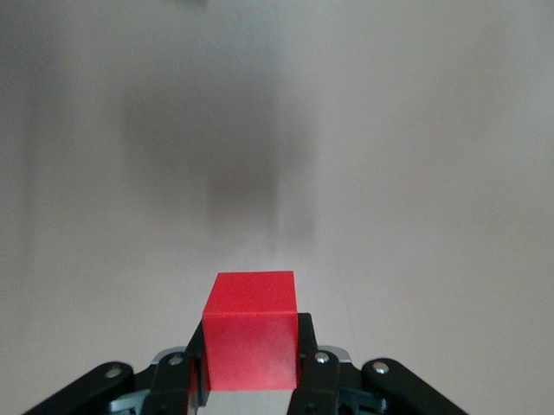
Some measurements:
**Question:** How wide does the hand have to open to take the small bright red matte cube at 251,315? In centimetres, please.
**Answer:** Around 3.5 centimetres, I'd say.

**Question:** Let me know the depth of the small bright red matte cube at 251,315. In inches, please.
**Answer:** Looks like 4.8 inches.

